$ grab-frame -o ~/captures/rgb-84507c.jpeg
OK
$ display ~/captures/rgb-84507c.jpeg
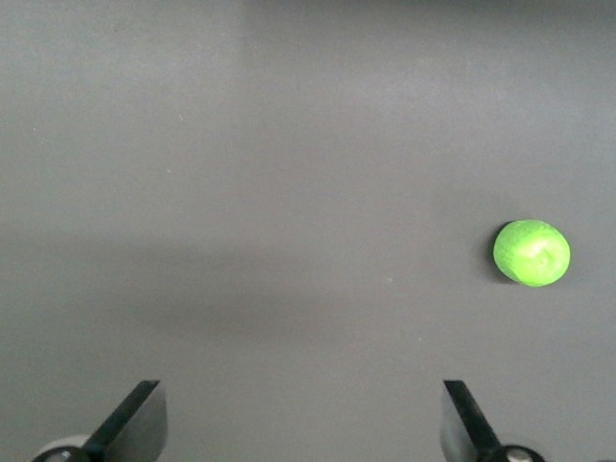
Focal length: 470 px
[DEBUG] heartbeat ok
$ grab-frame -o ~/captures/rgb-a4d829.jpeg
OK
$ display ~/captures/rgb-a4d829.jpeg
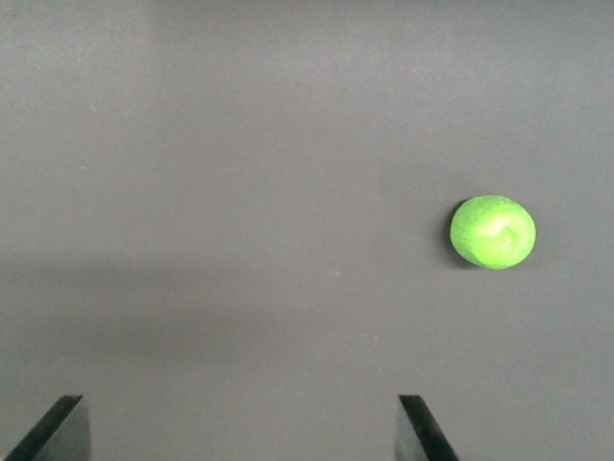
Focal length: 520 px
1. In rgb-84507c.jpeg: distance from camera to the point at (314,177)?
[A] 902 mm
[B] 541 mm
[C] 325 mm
[B]
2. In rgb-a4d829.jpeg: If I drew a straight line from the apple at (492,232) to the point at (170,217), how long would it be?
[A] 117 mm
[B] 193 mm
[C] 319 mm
[C]
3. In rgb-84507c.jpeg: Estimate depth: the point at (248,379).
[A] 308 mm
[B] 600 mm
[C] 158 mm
[B]
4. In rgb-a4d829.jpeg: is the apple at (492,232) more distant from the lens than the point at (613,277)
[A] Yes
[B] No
[B]
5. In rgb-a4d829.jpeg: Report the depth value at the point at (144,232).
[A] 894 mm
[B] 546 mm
[B]
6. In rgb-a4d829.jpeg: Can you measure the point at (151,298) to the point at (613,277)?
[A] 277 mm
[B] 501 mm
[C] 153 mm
[B]
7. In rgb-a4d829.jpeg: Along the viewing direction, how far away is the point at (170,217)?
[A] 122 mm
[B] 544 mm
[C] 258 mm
[B]
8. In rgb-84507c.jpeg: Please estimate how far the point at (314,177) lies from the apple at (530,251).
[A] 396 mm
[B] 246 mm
[B]
